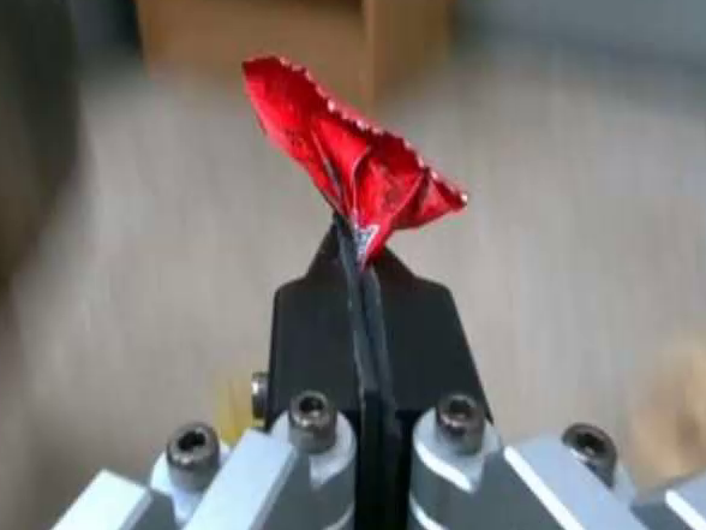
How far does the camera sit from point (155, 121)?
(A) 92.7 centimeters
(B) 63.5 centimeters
B
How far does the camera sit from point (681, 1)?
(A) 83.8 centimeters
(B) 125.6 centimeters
A
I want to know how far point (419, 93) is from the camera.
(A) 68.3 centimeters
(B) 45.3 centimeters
A
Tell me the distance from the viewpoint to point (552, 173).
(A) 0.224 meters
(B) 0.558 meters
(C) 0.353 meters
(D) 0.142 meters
B
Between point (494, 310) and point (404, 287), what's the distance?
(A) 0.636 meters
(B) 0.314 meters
B
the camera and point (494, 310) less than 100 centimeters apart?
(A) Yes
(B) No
A
